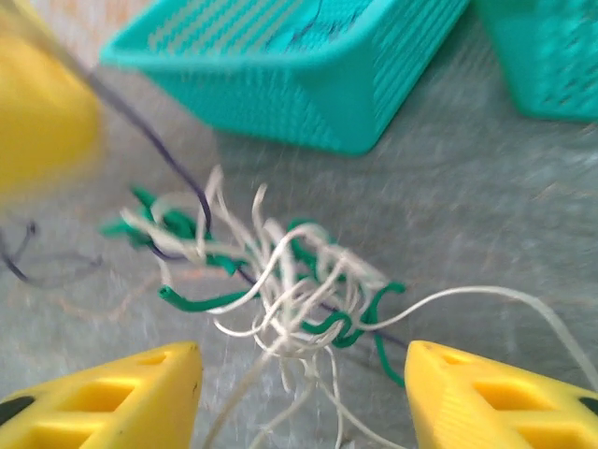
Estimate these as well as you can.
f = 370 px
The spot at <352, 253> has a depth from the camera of 0.22 meters.
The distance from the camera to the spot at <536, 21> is 0.17 meters.
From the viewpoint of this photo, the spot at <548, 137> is 0.22 meters away.
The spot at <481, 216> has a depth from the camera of 0.21 meters.
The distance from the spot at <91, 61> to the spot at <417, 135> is 0.69 meters.
